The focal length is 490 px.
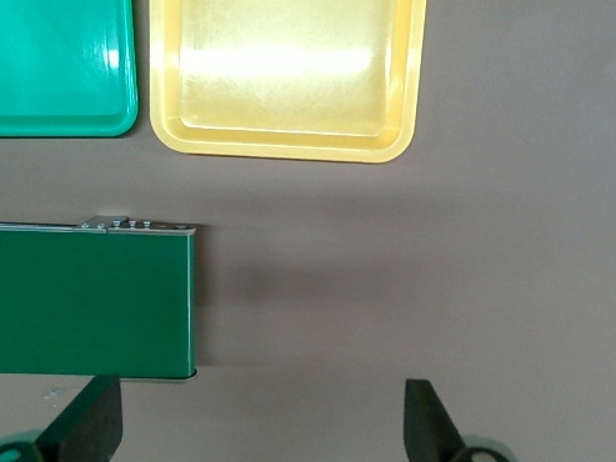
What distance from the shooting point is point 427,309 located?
559mm

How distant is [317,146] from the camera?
0.490 metres

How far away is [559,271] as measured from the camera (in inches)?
21.84

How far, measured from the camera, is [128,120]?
1.569 ft

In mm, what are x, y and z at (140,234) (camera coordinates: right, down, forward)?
(-160, 3, 459)

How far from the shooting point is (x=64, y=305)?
472 mm

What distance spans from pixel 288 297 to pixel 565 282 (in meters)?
0.318

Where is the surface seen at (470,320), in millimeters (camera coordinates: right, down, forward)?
(187, 103, 564)

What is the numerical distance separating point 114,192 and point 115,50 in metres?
0.148

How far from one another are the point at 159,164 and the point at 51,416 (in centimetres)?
33.2

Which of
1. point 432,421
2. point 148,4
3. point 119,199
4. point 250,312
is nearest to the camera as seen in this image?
point 432,421

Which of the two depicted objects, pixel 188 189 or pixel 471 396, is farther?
pixel 471 396

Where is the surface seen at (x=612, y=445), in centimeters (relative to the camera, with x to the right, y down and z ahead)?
(37.7, 26.5, 60.9)

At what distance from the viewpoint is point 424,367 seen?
0.576 meters

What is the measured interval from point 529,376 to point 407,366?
14.7cm

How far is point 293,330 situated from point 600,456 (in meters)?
0.419

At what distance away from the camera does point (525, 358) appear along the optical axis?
0.578 meters

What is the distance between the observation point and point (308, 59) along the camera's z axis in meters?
0.490

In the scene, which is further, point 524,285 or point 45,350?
point 524,285

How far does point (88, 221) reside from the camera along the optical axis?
18.79 inches

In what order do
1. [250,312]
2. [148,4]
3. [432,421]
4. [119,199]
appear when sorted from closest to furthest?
1. [432,421]
2. [148,4]
3. [119,199]
4. [250,312]

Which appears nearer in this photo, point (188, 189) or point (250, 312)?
point (188, 189)

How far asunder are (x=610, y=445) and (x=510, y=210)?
1.092 feet
